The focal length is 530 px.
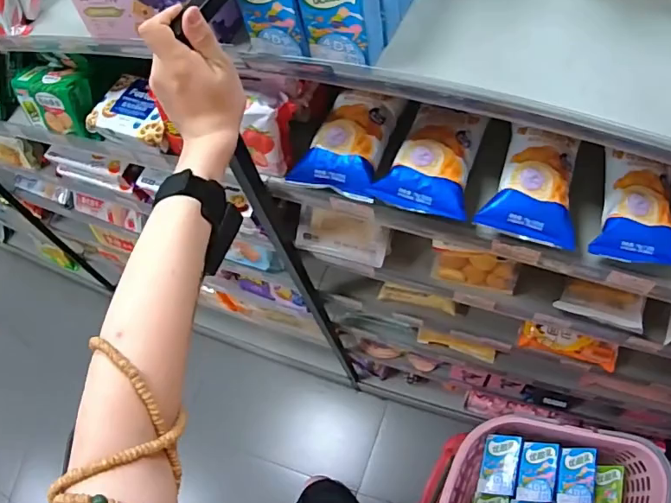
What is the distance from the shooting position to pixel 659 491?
758mm

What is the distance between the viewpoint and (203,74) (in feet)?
1.417

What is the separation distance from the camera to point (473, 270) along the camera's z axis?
0.720 meters

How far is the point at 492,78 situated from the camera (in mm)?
467

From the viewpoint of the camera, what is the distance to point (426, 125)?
0.610 m

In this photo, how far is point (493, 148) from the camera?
62.0 centimetres

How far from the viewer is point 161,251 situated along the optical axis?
376 millimetres

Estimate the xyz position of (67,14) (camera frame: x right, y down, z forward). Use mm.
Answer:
(-405, -345, 661)

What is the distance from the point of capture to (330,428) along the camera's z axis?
5.662 feet

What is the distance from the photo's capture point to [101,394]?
310 mm
